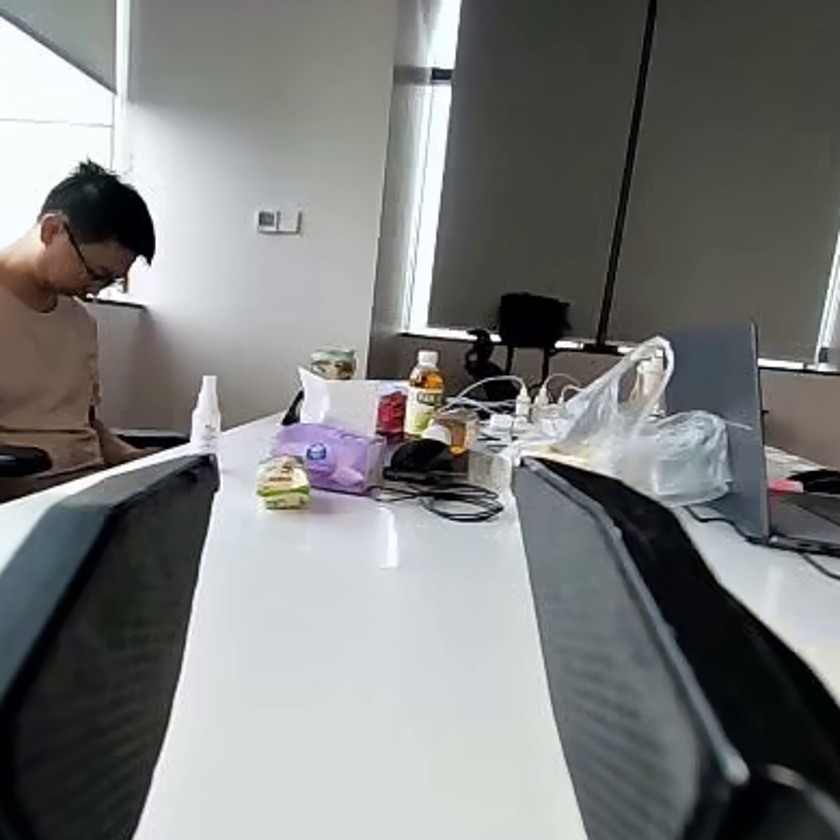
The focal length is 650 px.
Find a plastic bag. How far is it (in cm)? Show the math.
Location: (670, 458)
Opposite edges: (598, 378), (685, 505)
Size in the image = sqrt((685 - 598)^2 + (505 - 378)^2) = 154 px
Physical size ≈ 19.8 cm
Depth = focal length * physical size / size in the image = 650 * 19.8 / 154 = 83.6 cm
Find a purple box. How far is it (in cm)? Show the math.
Location: (340, 458)
Opposite edges: (275, 445), (378, 470)
Size in the image = sqrt((378 - 275)^2 + (470 - 445)^2) = 106 px
Physical size ≈ 13.1 cm
Depth = focal length * physical size / size in the image = 650 * 13.1 / 106 = 80.3 cm
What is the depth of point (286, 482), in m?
0.690
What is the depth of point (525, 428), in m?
0.950
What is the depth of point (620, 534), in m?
0.069
